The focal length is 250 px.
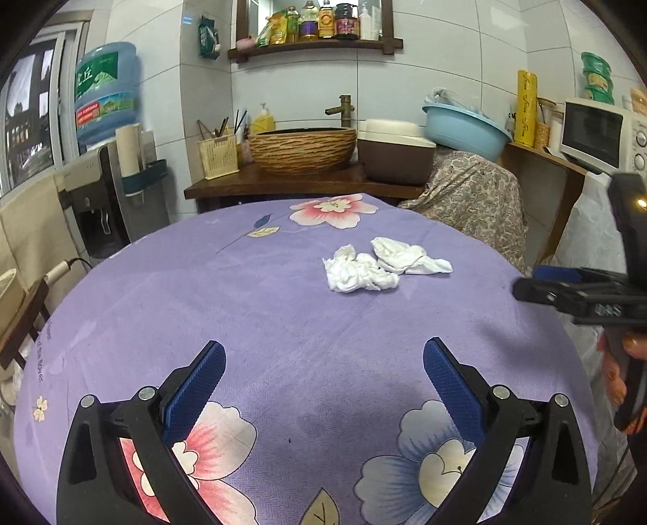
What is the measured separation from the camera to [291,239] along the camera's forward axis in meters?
0.36

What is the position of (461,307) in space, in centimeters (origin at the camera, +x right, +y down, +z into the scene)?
(15.7, 4.2, 25.2)

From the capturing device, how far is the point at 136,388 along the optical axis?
0.17 meters

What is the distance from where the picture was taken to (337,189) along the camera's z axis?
687 mm

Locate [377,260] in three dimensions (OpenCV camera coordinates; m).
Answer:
(0.069, -0.015, 0.325)

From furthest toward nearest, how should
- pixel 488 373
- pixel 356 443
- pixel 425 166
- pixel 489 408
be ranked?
pixel 425 166, pixel 488 373, pixel 356 443, pixel 489 408

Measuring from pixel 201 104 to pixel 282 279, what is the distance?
2.920 feet

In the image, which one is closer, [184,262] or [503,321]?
[503,321]

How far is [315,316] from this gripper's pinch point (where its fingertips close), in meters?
0.12

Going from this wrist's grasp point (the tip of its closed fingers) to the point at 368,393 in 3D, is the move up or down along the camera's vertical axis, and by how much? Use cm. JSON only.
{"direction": "down", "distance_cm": 6.4}

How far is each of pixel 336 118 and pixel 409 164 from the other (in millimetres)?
547

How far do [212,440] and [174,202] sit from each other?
37.52 inches

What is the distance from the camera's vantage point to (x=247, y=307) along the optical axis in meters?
0.26

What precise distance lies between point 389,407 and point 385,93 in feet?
3.74

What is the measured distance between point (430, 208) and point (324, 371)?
0.64 meters

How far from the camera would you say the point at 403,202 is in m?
0.69

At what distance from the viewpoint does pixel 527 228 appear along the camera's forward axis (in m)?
0.77

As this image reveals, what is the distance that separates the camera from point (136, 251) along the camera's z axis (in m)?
0.34

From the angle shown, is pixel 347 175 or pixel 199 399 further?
pixel 347 175

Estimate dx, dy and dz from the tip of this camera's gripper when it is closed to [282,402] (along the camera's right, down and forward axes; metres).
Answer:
(-0.034, 0.069, 0.045)

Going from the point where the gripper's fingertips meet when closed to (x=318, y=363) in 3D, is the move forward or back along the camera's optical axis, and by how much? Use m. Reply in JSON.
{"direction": "forward", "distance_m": 0.076}

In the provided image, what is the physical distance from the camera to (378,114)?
921 mm

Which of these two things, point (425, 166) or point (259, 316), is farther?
point (425, 166)

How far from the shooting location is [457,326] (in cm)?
23.3

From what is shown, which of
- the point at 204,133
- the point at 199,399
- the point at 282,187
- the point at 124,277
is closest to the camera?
the point at 199,399

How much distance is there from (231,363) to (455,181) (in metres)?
0.71

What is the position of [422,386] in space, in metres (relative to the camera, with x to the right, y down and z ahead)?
(0.083, 0.098, 0.183)
